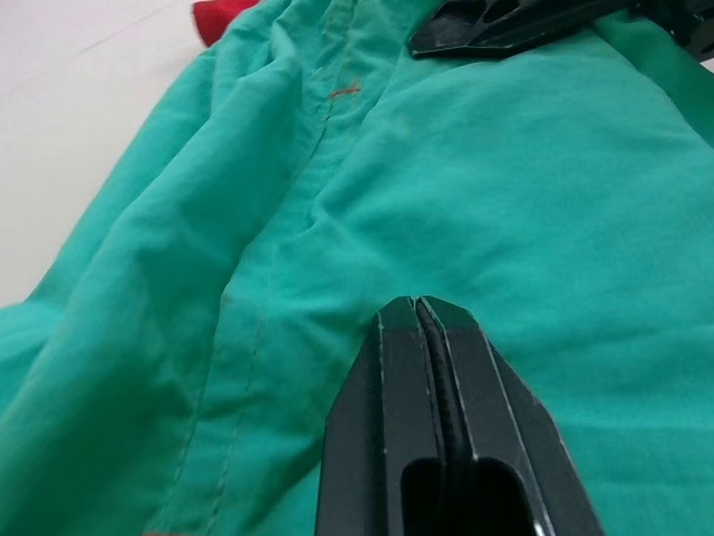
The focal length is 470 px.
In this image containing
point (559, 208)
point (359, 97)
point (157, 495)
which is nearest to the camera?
point (157, 495)

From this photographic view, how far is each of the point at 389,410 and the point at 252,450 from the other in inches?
1.22

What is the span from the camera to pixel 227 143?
0.117 m

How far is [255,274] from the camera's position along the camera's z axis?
0.341ft

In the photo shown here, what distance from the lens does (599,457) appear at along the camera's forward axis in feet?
0.246

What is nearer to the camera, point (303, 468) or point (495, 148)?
point (303, 468)

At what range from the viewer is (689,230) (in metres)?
0.093

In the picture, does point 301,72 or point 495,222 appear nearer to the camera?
point 495,222

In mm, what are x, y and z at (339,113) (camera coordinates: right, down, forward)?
(-5, -47, 143)

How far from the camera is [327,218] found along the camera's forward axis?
11.3 centimetres

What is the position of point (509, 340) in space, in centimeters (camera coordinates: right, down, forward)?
(2.9, 1.4, 9.0)

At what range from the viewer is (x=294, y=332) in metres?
0.089

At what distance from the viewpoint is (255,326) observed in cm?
9.2

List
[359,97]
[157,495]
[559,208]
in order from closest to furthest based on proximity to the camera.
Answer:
1. [157,495]
2. [559,208]
3. [359,97]

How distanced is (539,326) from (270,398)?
52 millimetres

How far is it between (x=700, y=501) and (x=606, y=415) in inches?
0.66

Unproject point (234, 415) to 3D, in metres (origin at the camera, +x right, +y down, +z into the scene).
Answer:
(-0.022, 0.026, 0.083)

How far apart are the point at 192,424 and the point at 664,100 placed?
0.134m

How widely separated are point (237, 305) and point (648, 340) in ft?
0.257

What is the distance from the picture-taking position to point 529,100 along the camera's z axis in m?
0.123

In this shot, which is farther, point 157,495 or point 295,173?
point 295,173

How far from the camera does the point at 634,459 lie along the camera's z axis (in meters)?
0.073

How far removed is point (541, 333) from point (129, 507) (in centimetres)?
7.7
